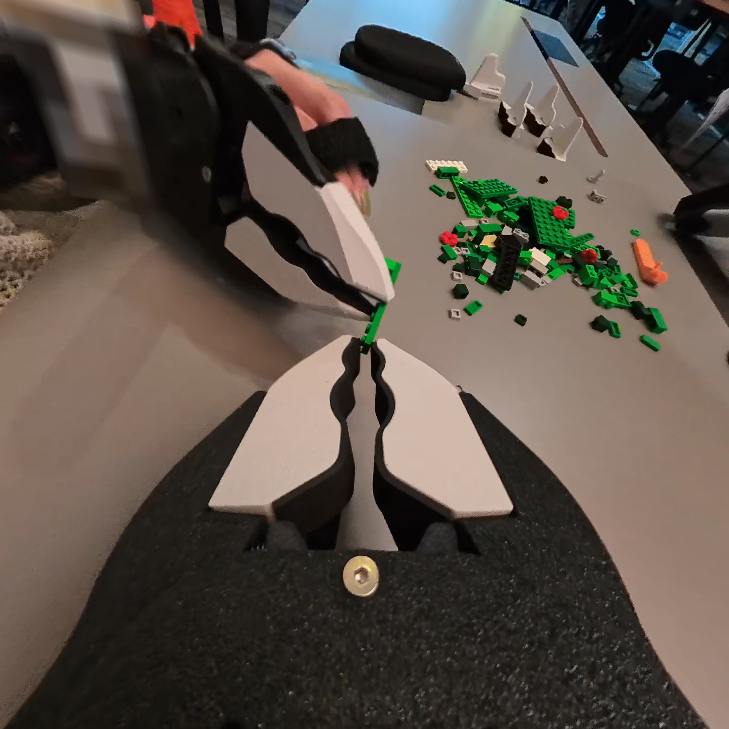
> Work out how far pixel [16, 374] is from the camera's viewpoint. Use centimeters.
15.2cm.
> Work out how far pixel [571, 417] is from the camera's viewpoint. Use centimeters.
21.4cm.
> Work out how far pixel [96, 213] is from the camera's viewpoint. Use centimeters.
21.1cm.
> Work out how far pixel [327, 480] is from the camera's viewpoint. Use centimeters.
6.8cm.
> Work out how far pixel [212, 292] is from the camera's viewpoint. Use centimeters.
20.1cm.
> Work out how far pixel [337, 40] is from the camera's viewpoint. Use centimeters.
53.9cm.
